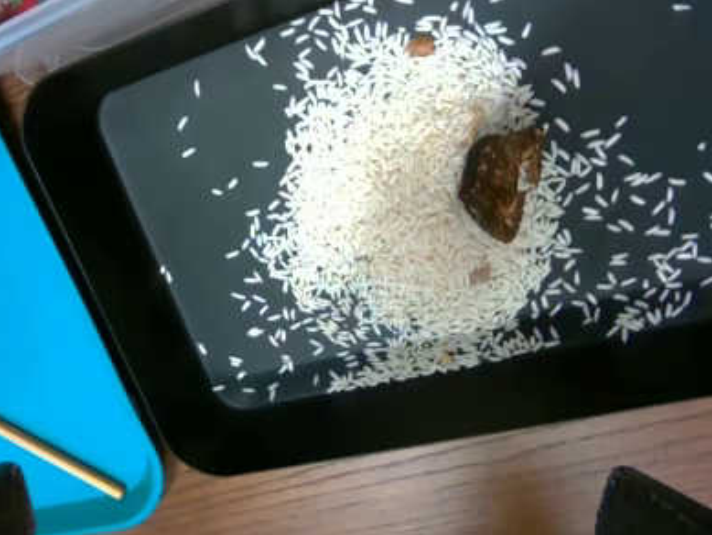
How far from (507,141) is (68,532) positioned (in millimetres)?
326

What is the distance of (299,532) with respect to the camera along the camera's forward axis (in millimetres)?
327

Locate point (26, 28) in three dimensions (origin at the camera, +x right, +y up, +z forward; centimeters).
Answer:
(-8.4, 6.1, 14.6)

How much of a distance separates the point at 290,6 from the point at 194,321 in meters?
0.15

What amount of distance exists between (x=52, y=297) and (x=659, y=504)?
29.0cm

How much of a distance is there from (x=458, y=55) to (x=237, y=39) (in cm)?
8.8

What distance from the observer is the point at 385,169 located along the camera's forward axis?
24.9cm

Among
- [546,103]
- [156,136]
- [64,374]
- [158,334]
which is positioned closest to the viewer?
[546,103]

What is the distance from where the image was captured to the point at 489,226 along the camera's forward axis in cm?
23.3

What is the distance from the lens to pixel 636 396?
0.25 metres

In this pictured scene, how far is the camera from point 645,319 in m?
0.26

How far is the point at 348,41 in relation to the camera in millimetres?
233

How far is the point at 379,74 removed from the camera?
23.6 centimetres

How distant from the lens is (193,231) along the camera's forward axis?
27.0cm

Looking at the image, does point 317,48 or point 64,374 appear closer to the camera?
point 317,48

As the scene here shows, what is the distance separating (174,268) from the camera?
277mm

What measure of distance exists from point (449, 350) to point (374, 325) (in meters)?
0.04

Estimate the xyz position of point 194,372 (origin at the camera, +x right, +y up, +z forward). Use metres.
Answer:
(-0.081, -0.053, 0.293)

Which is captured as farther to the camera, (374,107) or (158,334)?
(158,334)

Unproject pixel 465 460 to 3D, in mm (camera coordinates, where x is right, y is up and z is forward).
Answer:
(54, -96, 297)

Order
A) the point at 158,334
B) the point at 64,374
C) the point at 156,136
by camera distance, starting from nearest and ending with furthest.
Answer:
the point at 156,136
the point at 158,334
the point at 64,374
